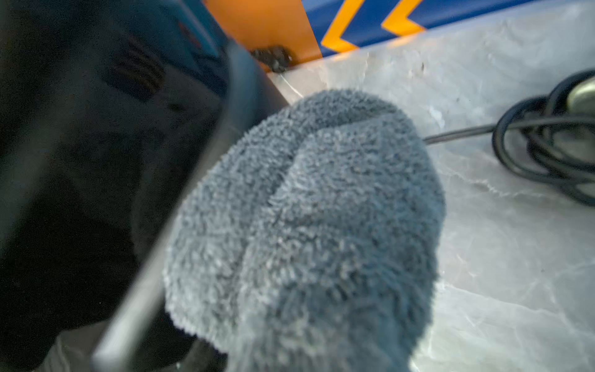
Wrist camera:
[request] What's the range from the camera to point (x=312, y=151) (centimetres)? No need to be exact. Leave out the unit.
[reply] 6
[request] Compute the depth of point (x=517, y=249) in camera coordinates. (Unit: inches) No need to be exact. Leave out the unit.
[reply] 6
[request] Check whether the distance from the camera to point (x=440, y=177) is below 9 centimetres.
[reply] No
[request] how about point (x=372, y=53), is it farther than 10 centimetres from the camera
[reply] Yes
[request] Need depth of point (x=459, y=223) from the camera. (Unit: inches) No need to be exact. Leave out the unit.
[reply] 7
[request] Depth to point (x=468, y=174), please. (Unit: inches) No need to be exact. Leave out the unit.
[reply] 7
